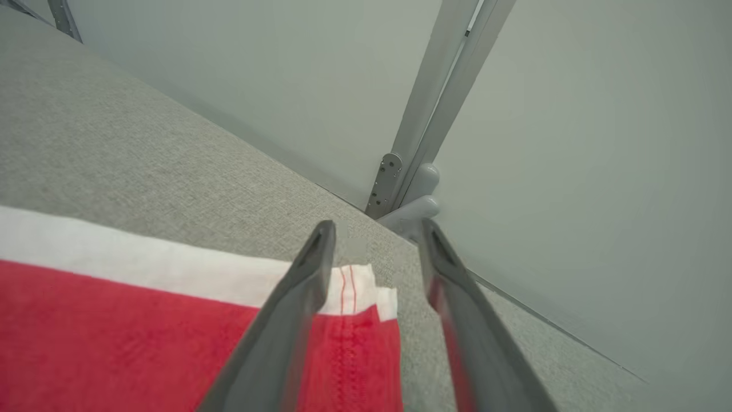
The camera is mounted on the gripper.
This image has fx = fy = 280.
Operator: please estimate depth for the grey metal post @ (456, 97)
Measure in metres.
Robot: I'd estimate 0.373 m.
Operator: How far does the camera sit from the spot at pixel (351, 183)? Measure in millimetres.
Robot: It's roughly 535 mm from the lens.
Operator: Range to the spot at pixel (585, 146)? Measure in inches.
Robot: The depth is 13.1 in.
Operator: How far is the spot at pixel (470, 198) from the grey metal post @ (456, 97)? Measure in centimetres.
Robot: Approximately 15.9 cm.
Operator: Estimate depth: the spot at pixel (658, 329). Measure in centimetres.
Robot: Approximately 41.5 cm.
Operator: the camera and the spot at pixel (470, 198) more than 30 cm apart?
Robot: yes
